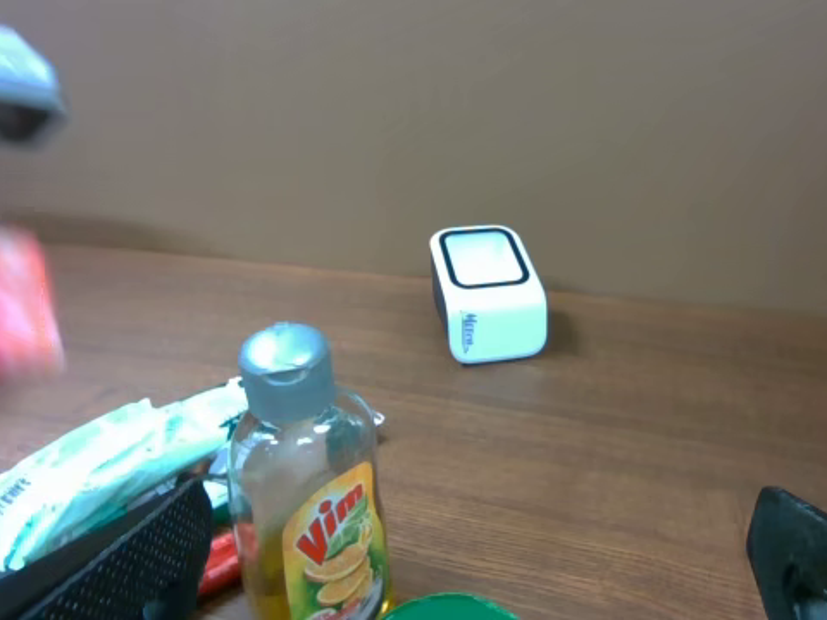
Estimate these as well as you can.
In the left-right direction, how far is the bottle at (304, 476) from the fingers, in mm? Answer in JSON. Use signs: + is right. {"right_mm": -63}
camera to the bottle at (304, 476) distance pls
Answer in mm. Answer in JSON. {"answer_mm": 199}
